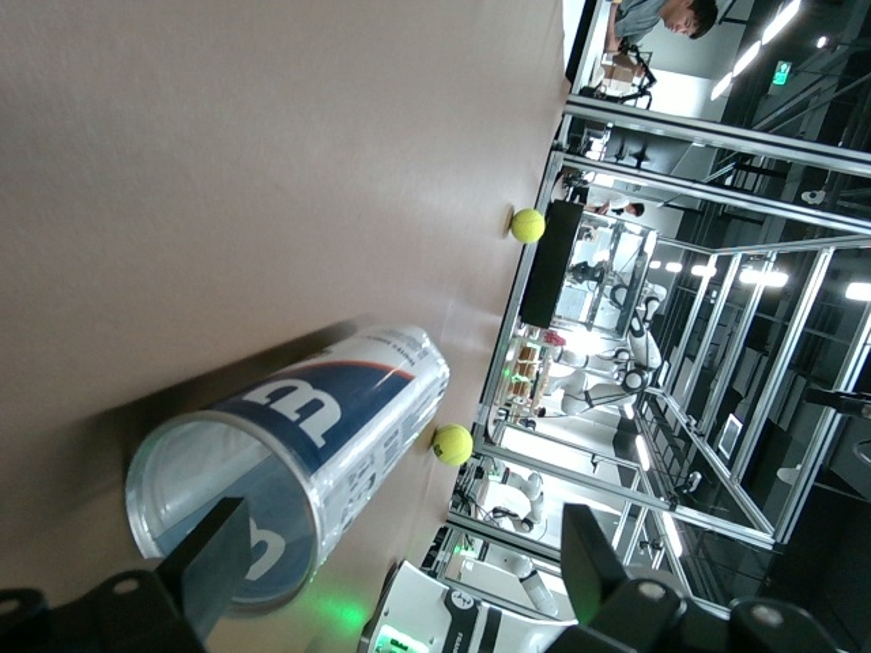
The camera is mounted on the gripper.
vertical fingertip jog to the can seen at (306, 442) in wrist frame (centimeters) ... up by 1.6
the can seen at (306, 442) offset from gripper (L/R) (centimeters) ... left by 4.1
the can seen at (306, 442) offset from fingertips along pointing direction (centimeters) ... 4.0
